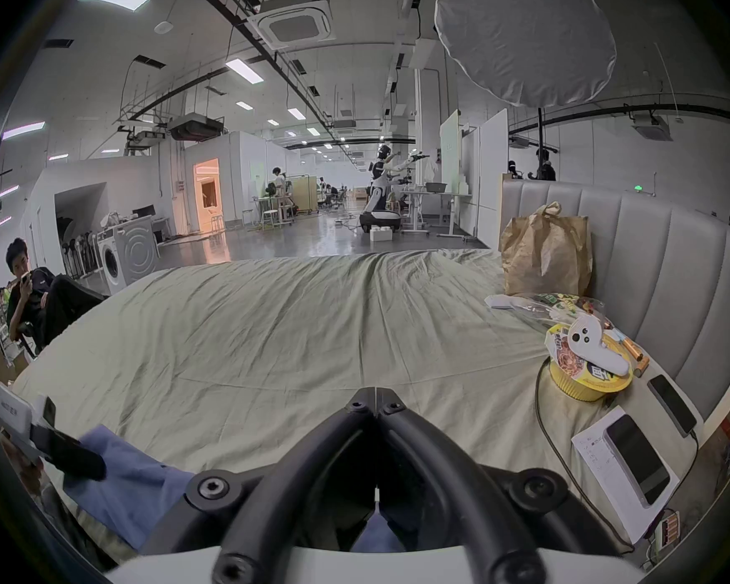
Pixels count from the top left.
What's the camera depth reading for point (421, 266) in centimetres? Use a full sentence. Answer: The estimated depth of point (421, 266) from the camera is 85.9 cm.
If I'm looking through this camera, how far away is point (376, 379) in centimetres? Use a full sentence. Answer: From the look of it, point (376, 379) is 36.4 cm from the camera.
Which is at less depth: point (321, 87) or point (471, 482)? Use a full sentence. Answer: Checking point (321, 87) against point (471, 482), the one with less depth is point (471, 482).
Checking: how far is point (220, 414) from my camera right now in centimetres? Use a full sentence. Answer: From where the picture was taken, point (220, 414) is about 28.5 cm away.
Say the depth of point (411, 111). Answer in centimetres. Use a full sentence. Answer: The camera sees point (411, 111) at a depth of 552.2 cm.
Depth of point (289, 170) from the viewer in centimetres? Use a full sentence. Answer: From the viewpoint of this photo, point (289, 170) is 654.5 cm away.
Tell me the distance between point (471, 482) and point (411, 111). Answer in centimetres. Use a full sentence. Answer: distance from point (471, 482) to point (411, 111) is roughly 774.8 cm
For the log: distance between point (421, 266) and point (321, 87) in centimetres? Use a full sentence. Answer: The estimated distance from point (321, 87) to point (421, 266) is 773.3 cm.
